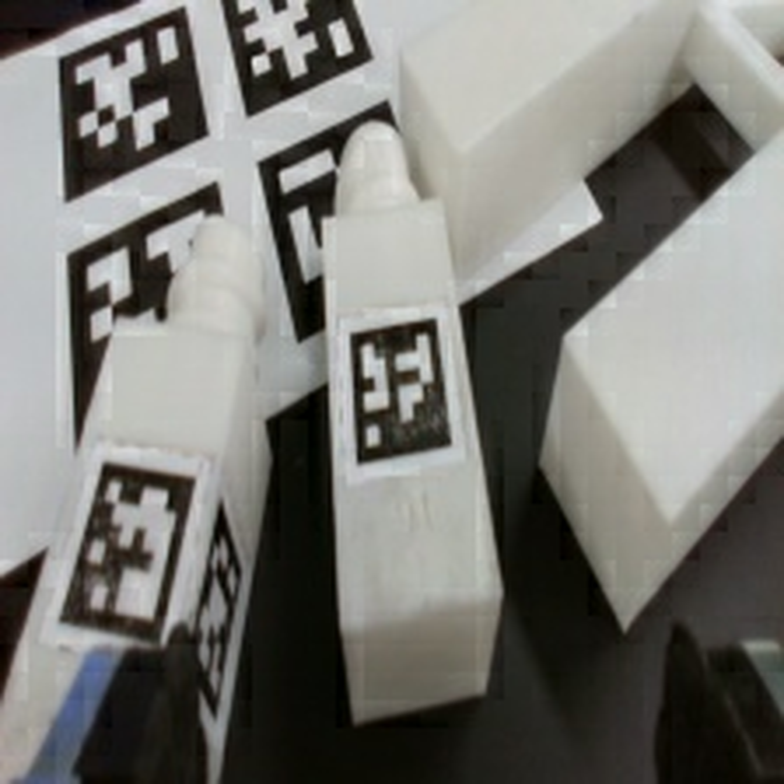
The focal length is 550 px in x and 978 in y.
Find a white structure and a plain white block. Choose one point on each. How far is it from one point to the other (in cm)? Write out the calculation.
White structure: pixel (418, 565), depth ≈ 10.4 cm
Plain white block: pixel (509, 103), depth ≈ 14.9 cm
Offset across the image ≈ 6.7 cm
Depth offset = 14.9 − 10.4 = 4.5 cm
Straight-line distance = √(offset across the image² + depth offset²) = √(6.7² + 4.5²) = 8.1 cm
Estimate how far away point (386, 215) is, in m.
0.14
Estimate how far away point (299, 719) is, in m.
0.12
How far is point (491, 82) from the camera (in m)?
0.15
